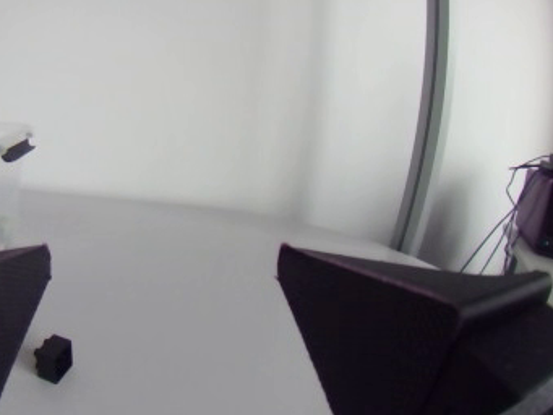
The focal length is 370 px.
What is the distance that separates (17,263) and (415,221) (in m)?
0.675

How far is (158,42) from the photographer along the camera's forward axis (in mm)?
675

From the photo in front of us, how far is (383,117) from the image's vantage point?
0.898 m

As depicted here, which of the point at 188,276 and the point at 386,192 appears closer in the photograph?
the point at 188,276

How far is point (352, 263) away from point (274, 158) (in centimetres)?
77.3

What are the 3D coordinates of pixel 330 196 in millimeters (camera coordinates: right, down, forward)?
(136, -24, 925)

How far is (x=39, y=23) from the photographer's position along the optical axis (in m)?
0.577

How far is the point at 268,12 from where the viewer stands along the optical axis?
28.47 inches

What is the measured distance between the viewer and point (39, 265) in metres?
0.080

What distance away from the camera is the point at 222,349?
0.334 m

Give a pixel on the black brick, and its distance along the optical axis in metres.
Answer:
[51, 357], 0.234 metres

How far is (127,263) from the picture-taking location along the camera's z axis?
17.80 inches

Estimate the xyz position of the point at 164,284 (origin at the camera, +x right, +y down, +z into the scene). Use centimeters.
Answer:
(-13.0, 9.5, 42.5)

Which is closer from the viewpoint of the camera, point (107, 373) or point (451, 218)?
point (107, 373)

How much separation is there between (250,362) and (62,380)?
6.57 inches

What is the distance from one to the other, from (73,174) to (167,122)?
0.791 ft

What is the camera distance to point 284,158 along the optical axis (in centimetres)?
85.1

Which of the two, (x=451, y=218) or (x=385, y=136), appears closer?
(x=385, y=136)
